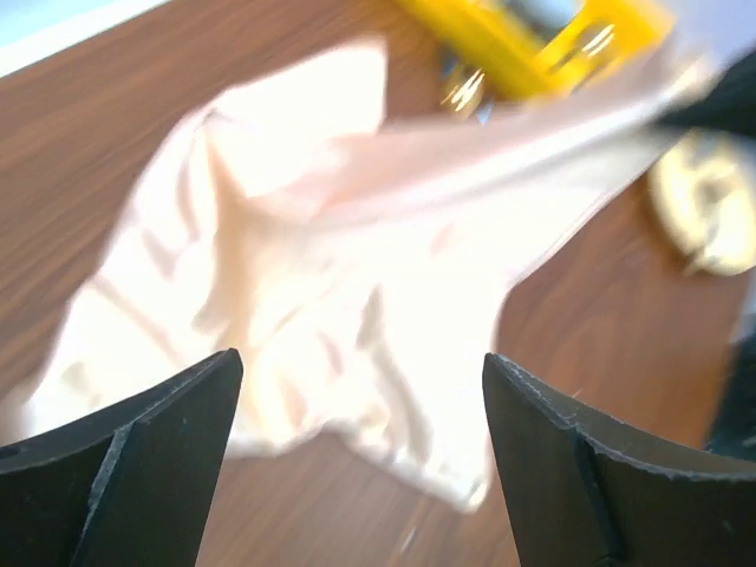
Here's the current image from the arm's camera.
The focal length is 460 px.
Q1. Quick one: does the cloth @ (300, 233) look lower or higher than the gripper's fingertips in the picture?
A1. higher

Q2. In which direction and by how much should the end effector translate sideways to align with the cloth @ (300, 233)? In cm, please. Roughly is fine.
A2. left: 6 centimetres

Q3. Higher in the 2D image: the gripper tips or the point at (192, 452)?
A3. the gripper tips

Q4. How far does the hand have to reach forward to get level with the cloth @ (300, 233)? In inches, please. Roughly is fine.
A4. 9 inches

